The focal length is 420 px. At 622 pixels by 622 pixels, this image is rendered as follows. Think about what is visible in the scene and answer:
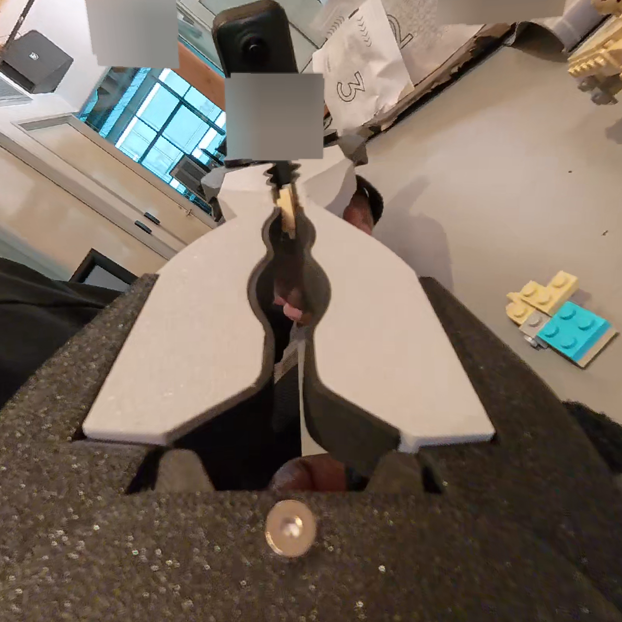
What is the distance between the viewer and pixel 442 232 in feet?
0.843

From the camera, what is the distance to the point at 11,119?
2997 mm

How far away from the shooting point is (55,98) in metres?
3.637

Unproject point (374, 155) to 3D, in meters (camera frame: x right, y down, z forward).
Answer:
(0.071, -0.180, 0.454)

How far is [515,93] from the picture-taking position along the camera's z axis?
0.908 ft

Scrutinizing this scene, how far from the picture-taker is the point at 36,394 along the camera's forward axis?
0.229 ft

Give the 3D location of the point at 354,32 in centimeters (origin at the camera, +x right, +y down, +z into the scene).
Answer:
(5.0, -32.1, 43.3)

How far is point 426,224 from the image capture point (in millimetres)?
277

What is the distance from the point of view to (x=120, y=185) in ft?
11.864

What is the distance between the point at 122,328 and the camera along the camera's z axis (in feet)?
0.265

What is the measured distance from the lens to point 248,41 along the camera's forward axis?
216mm

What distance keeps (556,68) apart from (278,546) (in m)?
0.311

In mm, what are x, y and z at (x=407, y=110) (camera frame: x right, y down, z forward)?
(109, -232, 451)
